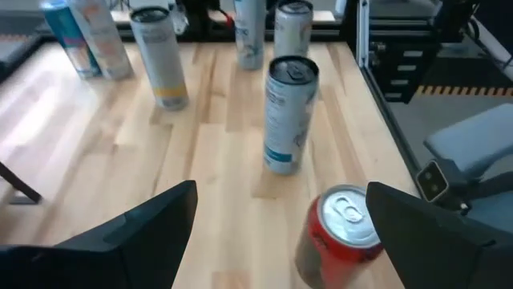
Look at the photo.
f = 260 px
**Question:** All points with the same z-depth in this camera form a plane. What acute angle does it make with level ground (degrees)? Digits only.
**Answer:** 41

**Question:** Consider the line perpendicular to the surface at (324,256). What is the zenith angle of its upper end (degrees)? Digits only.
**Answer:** 90

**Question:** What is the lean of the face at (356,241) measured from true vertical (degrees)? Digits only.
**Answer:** 86

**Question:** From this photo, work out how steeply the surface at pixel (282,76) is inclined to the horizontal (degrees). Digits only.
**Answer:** 3

